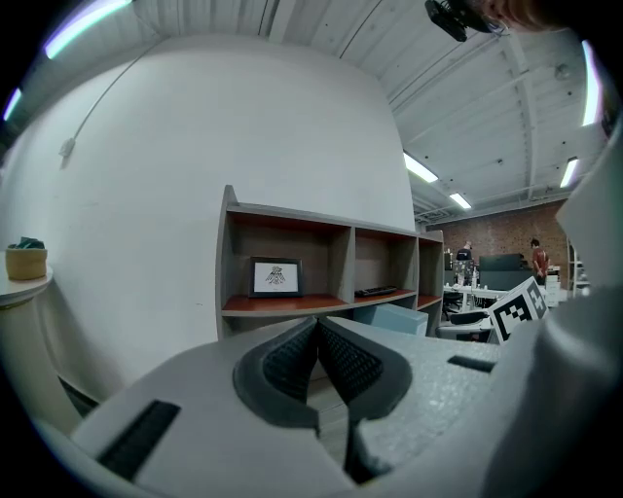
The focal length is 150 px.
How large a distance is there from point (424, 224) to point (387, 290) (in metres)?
5.60

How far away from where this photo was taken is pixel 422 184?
103.83 inches

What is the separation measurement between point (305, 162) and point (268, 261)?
14.59 inches

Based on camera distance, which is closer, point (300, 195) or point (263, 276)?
point (263, 276)

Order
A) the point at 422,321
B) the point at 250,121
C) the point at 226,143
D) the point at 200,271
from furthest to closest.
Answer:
the point at 250,121 > the point at 226,143 > the point at 200,271 > the point at 422,321

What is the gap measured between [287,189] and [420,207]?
4.60m

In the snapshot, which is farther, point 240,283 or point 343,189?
point 343,189

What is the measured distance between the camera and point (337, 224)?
1.179 feet

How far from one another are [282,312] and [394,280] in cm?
48.1

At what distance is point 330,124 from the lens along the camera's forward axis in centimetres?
55.1

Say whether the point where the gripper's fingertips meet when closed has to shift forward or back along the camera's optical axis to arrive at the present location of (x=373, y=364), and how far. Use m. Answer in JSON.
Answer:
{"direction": "back", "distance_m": 0.053}

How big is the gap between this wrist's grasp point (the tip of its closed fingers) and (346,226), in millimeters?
292

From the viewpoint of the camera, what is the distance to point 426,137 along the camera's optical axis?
1447 millimetres

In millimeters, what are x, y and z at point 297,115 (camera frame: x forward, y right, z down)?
(493, -66, -557)

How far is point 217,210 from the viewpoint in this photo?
378 millimetres

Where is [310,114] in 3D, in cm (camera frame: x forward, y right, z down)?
(51.6, -1.3, -58.7)

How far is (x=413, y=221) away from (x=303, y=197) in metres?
0.62

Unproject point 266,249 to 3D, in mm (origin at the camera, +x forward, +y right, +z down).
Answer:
(416, -136, 7)

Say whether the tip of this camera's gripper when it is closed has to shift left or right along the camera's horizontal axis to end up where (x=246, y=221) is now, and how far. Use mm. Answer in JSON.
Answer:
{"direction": "left", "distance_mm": 175}

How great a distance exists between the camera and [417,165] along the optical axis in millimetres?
1567

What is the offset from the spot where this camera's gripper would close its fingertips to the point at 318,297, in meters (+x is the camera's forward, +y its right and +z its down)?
(0.310, 0.009, 0.095)

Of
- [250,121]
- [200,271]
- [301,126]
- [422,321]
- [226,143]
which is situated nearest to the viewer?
[422,321]

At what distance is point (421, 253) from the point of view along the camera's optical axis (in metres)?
0.67

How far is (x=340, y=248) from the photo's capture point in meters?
0.41

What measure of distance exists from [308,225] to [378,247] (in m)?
0.34

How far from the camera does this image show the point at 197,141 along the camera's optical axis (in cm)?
35.2
